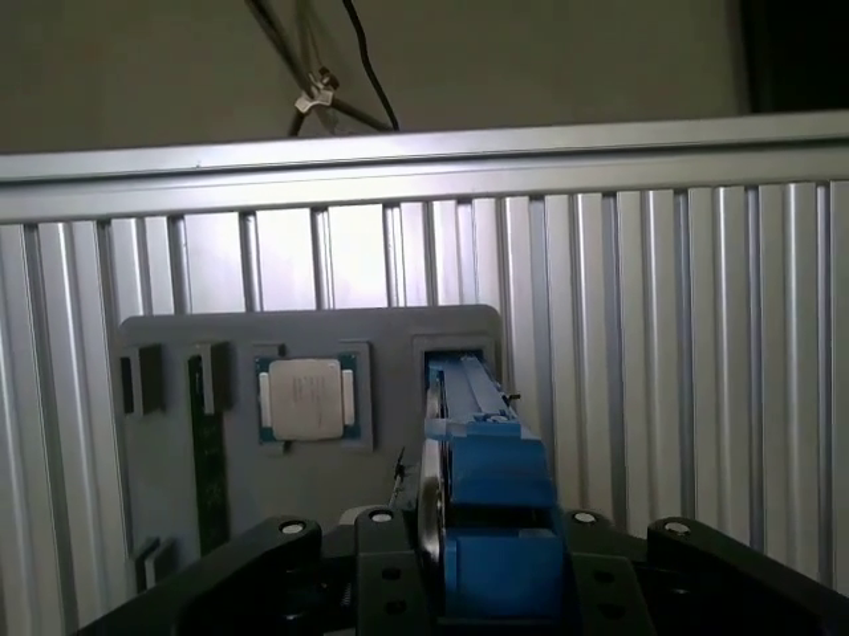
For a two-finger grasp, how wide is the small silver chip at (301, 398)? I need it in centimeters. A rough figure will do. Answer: 4 cm
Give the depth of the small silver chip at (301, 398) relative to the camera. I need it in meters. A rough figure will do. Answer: 0.27 m
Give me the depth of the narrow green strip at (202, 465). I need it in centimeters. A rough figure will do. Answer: 26 cm
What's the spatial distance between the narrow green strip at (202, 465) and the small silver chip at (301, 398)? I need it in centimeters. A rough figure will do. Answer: 6 cm
